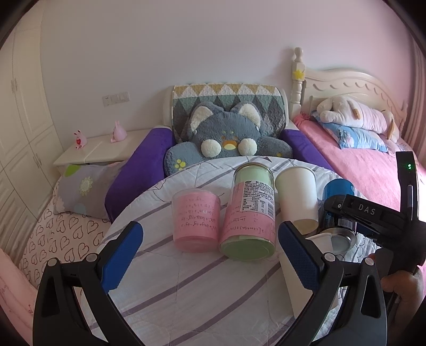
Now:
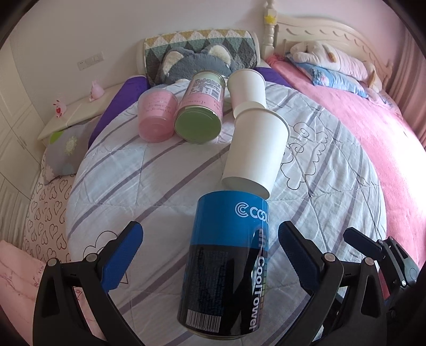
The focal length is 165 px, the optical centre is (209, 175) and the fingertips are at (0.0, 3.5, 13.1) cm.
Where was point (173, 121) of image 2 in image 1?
[219, 240]
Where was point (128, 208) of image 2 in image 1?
[164, 329]
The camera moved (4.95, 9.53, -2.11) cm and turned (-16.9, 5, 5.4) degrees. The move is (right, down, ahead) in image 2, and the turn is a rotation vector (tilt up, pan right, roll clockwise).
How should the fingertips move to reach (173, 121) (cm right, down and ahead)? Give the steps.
In image 1: (219, 240)
Lens distortion: too large to triangulate
Depth ≈ 21.3 cm
Right of the camera ≈ -4.9 cm
Down from the camera ≈ -7.4 cm
Offset = (right, down, depth) − fingertips = (-4.9, -7.4, 21.3) − (0.0, 3.5, 13.1) = (-4.9, -10.9, 8.2) cm
Between the fingers? no
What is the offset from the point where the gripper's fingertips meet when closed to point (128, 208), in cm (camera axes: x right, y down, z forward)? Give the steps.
In image 1: (164, 329)
Lens distortion: too large to triangulate
Depth ≈ 17.9 cm
Right of the camera ≈ -9.7 cm
Down from the camera ≈ 4.0 cm
Offset = (right, down, depth) − fingertips = (-9.7, 4.0, 17.9) − (0.0, 3.5, 13.1) = (-9.7, 0.5, 4.8) cm
Between the fingers? no
